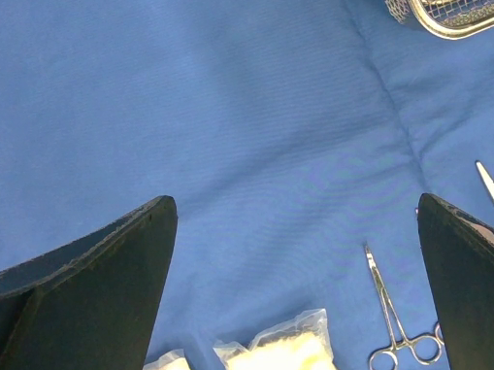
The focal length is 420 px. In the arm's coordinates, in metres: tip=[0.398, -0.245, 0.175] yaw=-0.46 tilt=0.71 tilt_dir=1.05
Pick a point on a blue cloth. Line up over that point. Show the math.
Blue cloth: pixel (135, 57)
Where the gripper would land: (287, 138)
Offset right in the image ≈ -0.104 m
Offset up in the image ≈ 0.058 m
Image right, in the arm's axes = (cos(yaw), sin(yaw)) = (cos(-0.46), sin(-0.46)) = (0.896, -0.444)
Image up, in the arm's axes = (-sin(yaw), cos(yaw)) = (0.444, 0.896)
Move = offset right * image right + offset up * image up = -0.104 * (0.896, -0.444) + 0.058 * (0.444, 0.896) = (-0.067, 0.098) m
Goal = tip + move = (0.398, -0.245) + (-0.067, 0.098) = (0.331, -0.147) m
Distance to move = sqrt((-0.067)^2 + 0.098^2) = 0.119 m
Lined up before moving (within 0.02 m)? 0.119 >= 0.02, so no
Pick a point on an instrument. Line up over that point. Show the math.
Instrument: pixel (407, 343)
Where the gripper would land: (287, 138)
Offset right in the image ≈ 0.096 m
Offset up in the image ≈ -0.173 m
Image right, in the arm's axes = (cos(yaw), sin(yaw)) = (cos(-0.46), sin(-0.46)) = (0.896, -0.444)
Image up, in the arm's axes = (-sin(yaw), cos(yaw)) = (0.444, 0.896)
Move = offset right * image right + offset up * image up = 0.096 * (0.896, -0.444) + (-0.173) * (0.444, 0.896) = (0.009, -0.198) m
Goal = tip + move = (0.398, -0.245) + (0.009, -0.198) = (0.407, -0.443) m
Distance to move = sqrt(0.009^2 + (-0.198)^2) = 0.198 m
Lined up before moving (within 0.02 m)? 0.198 >= 0.02, so no
